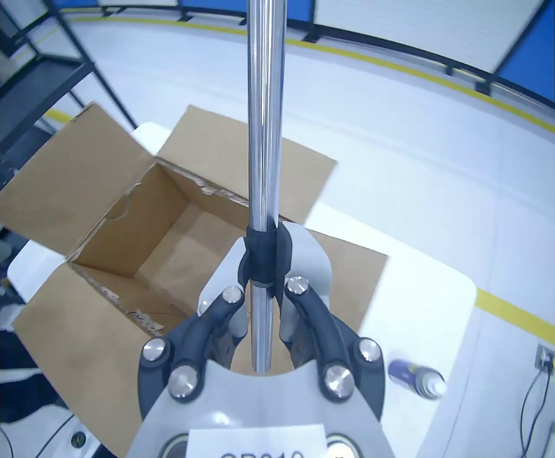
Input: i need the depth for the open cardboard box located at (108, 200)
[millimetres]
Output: 345 mm
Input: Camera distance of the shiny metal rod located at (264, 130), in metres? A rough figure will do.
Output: 0.10 m
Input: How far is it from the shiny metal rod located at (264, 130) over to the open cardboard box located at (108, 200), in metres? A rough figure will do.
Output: 0.36 m
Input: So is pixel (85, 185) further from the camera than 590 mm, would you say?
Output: no
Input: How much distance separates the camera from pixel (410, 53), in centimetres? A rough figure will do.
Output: 155 cm
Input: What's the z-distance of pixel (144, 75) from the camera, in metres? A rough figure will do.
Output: 1.76 m
